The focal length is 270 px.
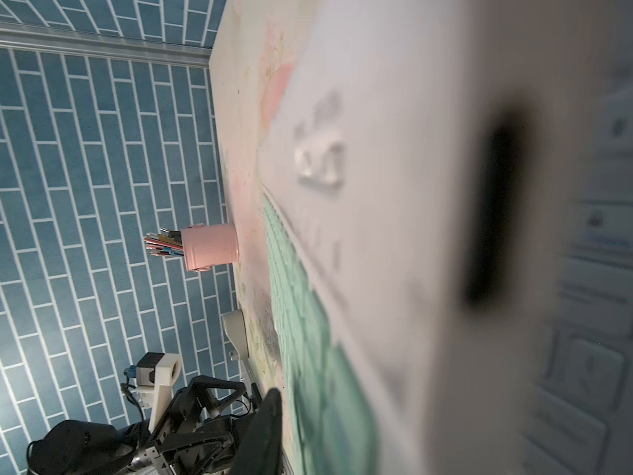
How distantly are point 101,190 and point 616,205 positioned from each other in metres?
0.80

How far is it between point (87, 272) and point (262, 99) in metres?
0.62

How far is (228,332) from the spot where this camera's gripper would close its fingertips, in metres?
0.62

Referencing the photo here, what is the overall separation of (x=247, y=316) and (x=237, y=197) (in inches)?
10.23

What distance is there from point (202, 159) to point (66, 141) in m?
0.28

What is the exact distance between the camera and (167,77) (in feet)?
2.07

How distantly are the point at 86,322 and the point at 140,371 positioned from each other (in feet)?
1.52

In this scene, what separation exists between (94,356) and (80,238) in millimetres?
289

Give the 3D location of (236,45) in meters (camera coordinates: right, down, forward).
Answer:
(-0.119, -0.262, 0.394)

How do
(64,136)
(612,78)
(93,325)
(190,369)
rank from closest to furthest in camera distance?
1. (612,78)
2. (64,136)
3. (93,325)
4. (190,369)

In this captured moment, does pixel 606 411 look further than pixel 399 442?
No

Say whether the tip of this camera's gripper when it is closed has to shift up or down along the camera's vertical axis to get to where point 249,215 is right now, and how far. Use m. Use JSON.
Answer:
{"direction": "up", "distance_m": 0.088}

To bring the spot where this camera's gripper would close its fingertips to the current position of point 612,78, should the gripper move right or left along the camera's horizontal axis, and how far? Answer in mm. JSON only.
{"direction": "right", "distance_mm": 84}

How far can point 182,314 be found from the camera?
739 mm

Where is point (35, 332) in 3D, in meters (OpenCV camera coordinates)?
(-0.660, 0.208, 0.583)

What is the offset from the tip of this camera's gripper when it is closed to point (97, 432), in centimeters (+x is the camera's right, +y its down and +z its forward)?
(-27.5, 17.8, 22.4)

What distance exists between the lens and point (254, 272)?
49.0 centimetres

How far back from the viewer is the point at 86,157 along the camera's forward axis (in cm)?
58.2

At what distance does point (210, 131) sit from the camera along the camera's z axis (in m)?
0.70

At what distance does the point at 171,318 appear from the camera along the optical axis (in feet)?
2.38

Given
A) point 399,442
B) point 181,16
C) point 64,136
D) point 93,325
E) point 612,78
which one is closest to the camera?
point 612,78

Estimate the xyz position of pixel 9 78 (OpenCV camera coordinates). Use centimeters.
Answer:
(-60.9, -29.3, 50.5)

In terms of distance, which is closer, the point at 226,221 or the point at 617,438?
the point at 617,438

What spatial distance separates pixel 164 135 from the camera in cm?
64.9

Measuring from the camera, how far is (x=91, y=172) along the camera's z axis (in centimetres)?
58.9

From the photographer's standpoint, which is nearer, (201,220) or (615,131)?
(615,131)

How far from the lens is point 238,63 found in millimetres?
397
